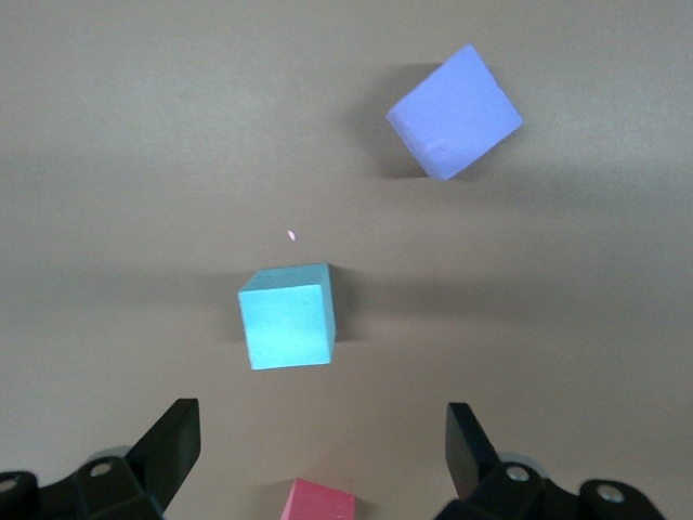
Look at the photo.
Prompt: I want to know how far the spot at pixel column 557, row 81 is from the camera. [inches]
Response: 12 in, roughly.

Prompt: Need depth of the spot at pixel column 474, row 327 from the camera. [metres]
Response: Somewhere near 0.36 m.

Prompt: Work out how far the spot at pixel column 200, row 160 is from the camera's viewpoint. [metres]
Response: Depth: 0.33 m.

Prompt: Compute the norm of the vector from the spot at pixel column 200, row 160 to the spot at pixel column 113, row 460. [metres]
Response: roughly 0.26 m

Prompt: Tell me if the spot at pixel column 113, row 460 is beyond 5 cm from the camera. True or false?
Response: true

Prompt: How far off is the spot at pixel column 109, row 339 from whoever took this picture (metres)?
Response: 0.37 m or so.

